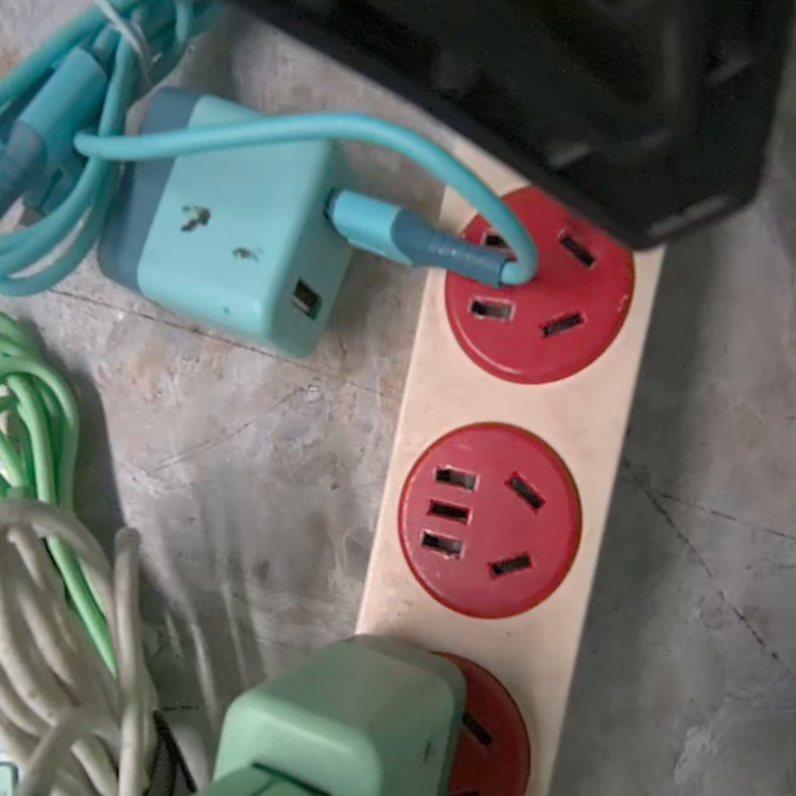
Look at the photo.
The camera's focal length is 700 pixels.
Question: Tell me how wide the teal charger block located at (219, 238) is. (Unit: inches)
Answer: 1.9in

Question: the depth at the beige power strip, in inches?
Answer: 5.6in

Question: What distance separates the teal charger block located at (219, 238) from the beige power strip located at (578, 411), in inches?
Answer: 3.1in

